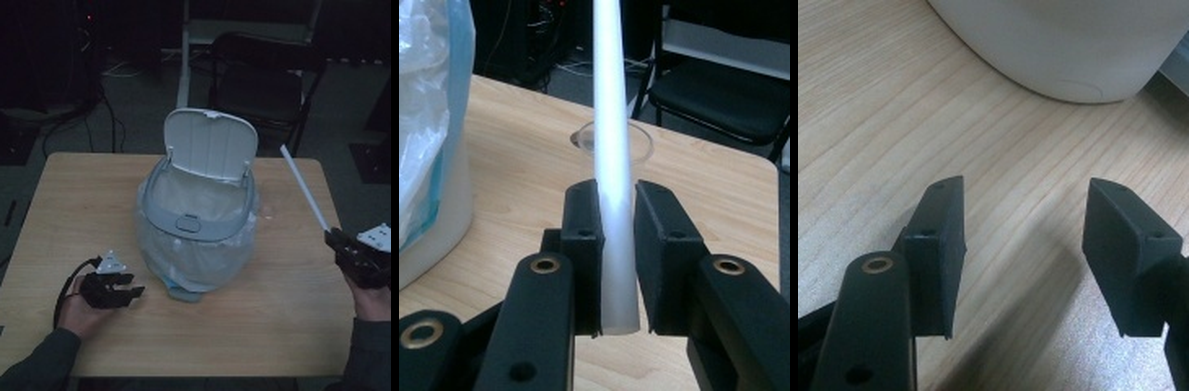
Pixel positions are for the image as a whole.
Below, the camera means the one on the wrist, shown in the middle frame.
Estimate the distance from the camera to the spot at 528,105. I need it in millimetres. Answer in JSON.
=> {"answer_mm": 537}
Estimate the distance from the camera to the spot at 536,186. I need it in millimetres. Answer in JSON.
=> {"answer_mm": 403}
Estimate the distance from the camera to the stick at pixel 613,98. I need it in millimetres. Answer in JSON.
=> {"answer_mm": 139}
